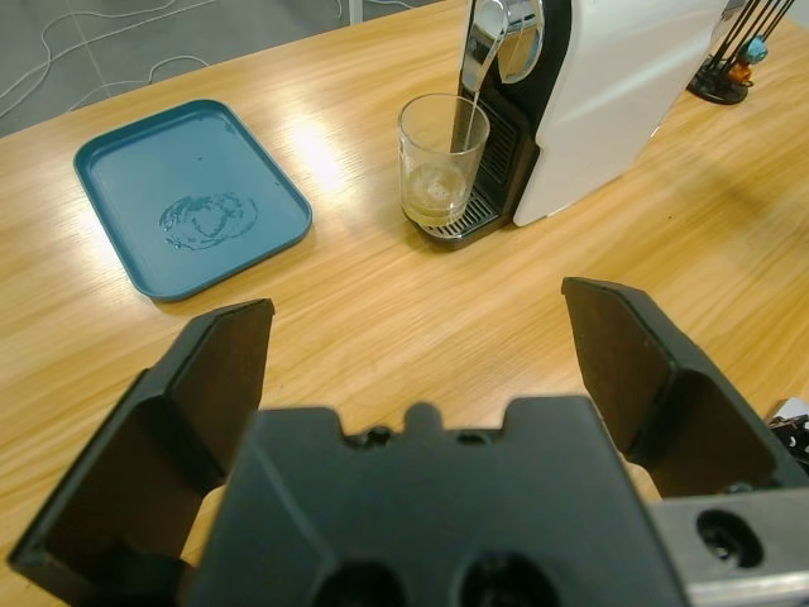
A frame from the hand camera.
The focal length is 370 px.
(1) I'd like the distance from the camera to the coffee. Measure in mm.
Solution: 334mm
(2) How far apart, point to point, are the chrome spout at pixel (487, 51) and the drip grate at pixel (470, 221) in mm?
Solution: 143mm
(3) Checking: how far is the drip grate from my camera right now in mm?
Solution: 364mm
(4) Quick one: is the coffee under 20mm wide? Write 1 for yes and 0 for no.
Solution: 0
